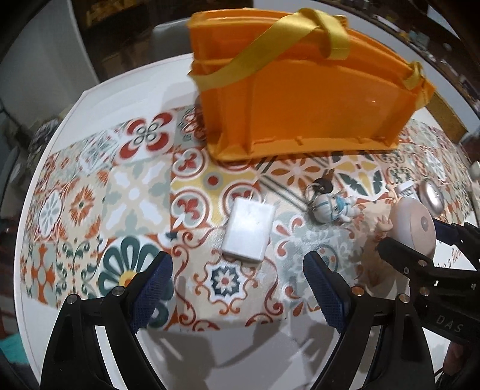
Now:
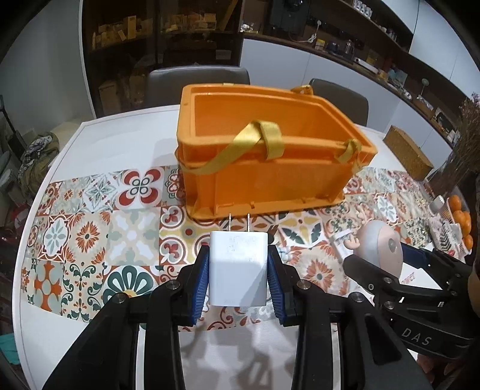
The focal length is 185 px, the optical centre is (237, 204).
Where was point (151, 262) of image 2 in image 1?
[160, 228]
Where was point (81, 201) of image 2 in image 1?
[77, 166]
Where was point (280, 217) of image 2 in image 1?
[334, 160]
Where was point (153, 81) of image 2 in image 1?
[158, 35]
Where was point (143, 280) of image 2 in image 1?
[149, 256]
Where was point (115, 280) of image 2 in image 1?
[112, 258]
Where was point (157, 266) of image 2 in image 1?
[167, 233]
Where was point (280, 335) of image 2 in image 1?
hidden
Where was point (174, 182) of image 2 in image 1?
[190, 122]
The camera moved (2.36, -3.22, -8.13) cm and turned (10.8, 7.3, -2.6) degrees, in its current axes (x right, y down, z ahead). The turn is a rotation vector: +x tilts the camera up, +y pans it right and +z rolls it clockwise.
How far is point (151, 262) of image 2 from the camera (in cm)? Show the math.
Match in image 1: (160, 228)
Lens distortion: too large to triangulate
Estimated depth ≈ 23.2 cm
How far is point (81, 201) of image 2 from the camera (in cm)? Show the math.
Match in image 1: (77, 166)
Lens distortion: too large to triangulate
Estimated depth ≈ 26.8 cm
